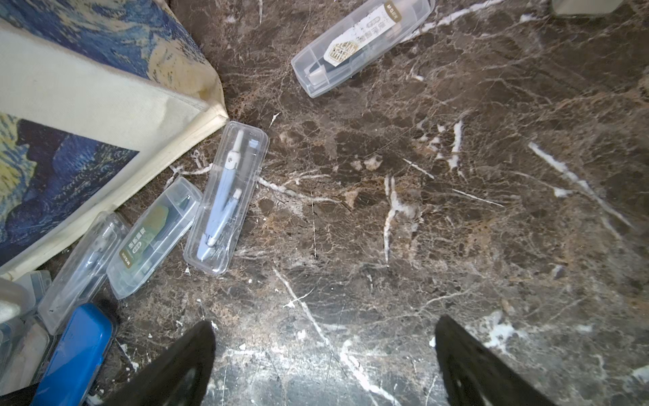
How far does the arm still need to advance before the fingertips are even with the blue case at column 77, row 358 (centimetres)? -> 8.0 centimetres.
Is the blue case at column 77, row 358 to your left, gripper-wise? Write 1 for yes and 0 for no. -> 1
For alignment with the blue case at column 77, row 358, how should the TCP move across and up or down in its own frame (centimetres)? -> 26.0 centimetres to the left, 15.7 centimetres down.
